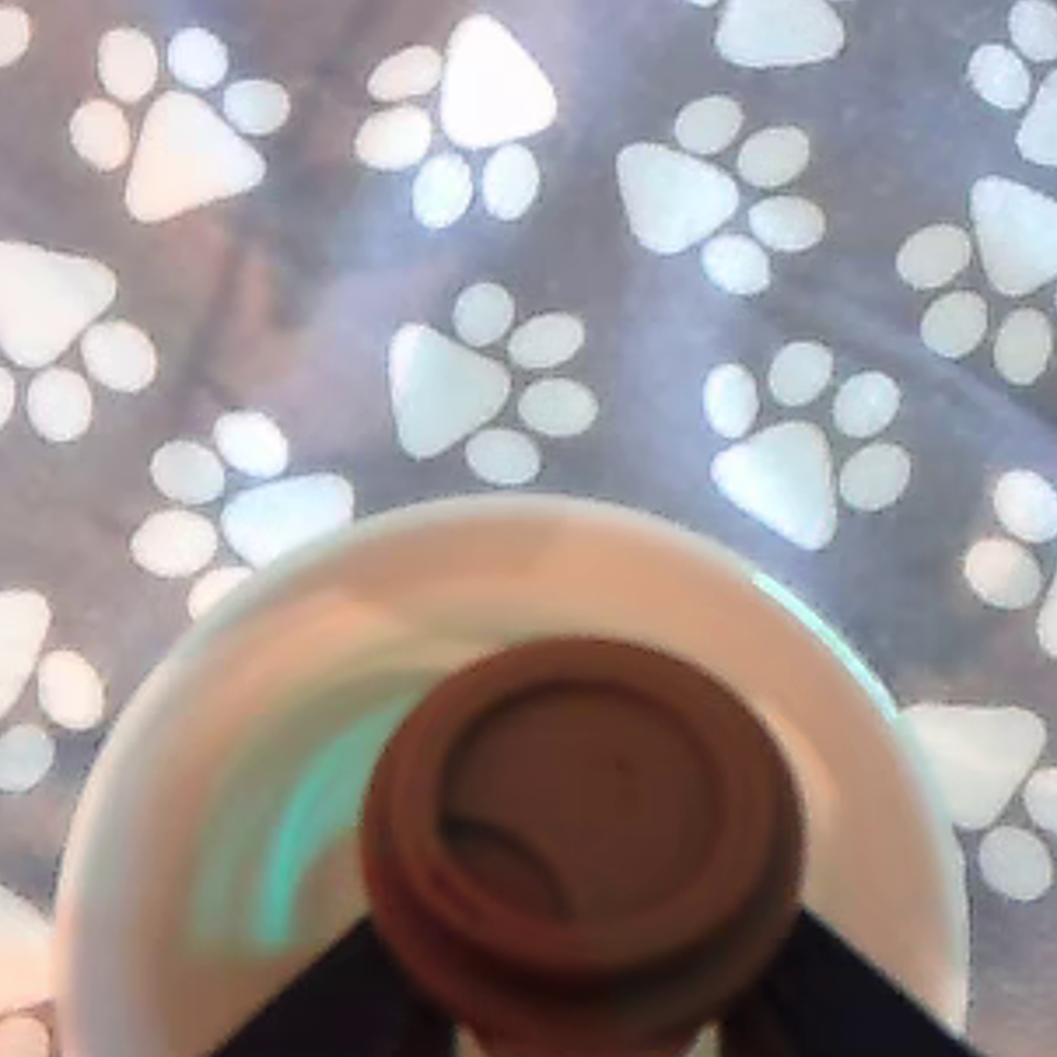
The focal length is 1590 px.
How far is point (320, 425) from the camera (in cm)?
23.1
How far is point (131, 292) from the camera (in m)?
0.23
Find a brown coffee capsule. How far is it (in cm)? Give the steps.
Position in the image: (582, 859)
Edge pixels: (434, 999), (730, 691)
Size in pixels = √((730 - 434)² + (999 - 691)²) = 427 px
Actual size ≈ 2.7 cm
Depth = focal length · actual size / size in pixels = 1590 · 2.7 / 427 = 10.1 cm
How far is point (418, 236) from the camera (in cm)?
23.8
